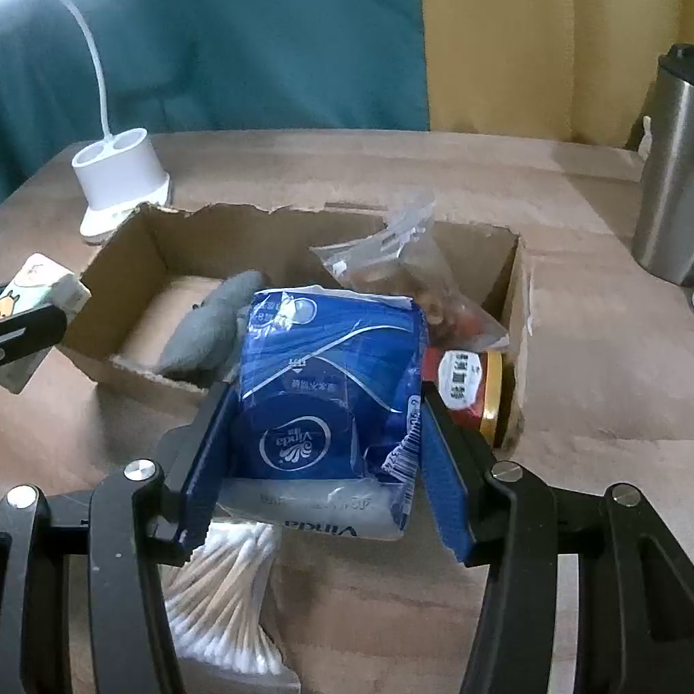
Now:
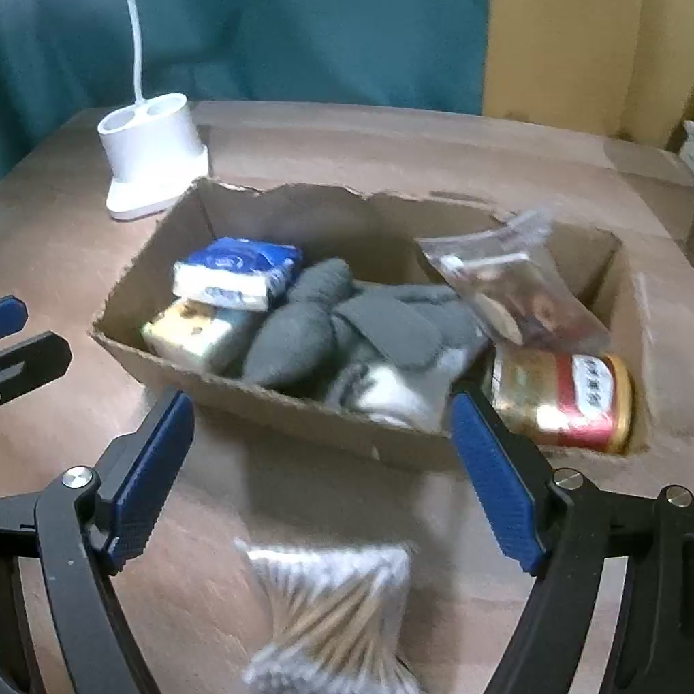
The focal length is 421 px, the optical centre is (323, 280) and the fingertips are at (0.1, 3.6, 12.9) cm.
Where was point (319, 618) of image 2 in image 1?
[192, 579]
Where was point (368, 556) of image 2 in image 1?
[240, 527]
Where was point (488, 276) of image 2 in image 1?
[371, 277]
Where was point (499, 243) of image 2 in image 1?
[380, 245]
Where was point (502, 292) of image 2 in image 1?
[390, 291]
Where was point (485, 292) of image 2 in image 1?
[374, 292]
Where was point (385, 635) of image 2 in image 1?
[252, 606]
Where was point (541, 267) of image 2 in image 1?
[419, 265]
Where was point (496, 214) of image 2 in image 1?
[385, 219]
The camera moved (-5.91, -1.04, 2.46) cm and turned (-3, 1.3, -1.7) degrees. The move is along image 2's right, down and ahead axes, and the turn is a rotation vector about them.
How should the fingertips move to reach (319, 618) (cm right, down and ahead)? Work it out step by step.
Same point in image 1: (192, 579)
Lens distortion: too large to triangulate
Depth by eye ~ 11.9 cm
Right of the camera ~ -0.2 cm
Down from the camera ~ 12.6 cm
Offset = (right, down, depth) - fingertips = (-0.2, 12.6, 11.9) - (0.1, 3.6, 12.9) = (-0.3, 9.0, -1.0) cm
Between the fingers? no
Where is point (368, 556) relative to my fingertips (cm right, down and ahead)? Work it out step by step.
Same point in image 1: (240, 527)
Lens distortion: too large to triangulate
Depth by eye ~ 13.9 cm
Right of the camera ~ 1.8 cm
Down from the camera ~ 10.9 cm
Offset = (right, down, depth) - fingertips = (1.8, 10.9, 13.9) - (0.1, 3.6, 12.9) = (1.7, 7.3, 1.0) cm
Between the fingers? no
